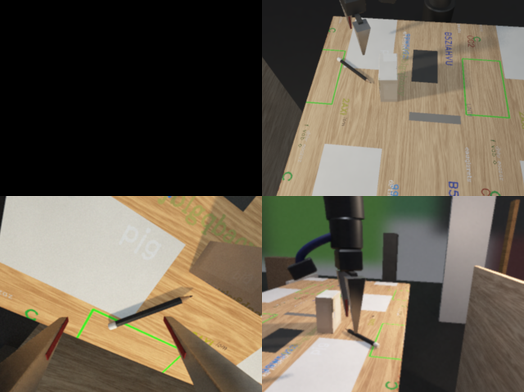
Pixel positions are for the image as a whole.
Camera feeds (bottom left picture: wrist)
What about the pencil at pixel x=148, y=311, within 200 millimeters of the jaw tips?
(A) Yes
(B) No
(A) Yes
